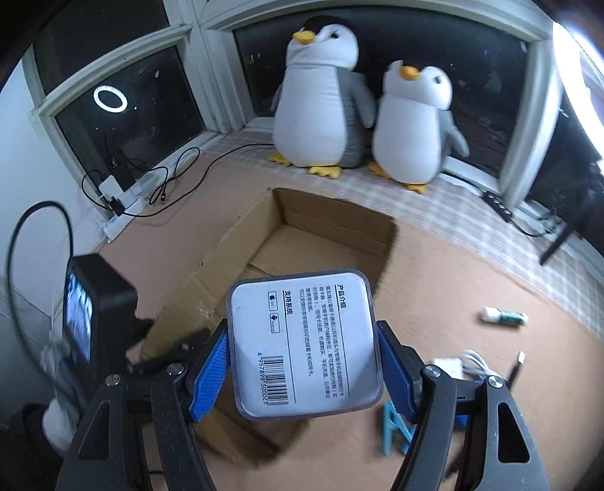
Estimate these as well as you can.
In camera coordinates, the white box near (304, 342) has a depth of 100 millimeters.
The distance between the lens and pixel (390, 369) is 87 millimeters.
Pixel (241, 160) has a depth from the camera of 472 millimeters.
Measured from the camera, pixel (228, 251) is 258 millimeters away.
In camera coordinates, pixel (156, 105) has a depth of 415 millimeters.
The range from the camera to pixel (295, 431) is 174 millimeters.
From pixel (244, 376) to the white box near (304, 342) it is 32 millimeters.
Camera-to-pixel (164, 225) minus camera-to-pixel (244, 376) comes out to 291 millimeters.
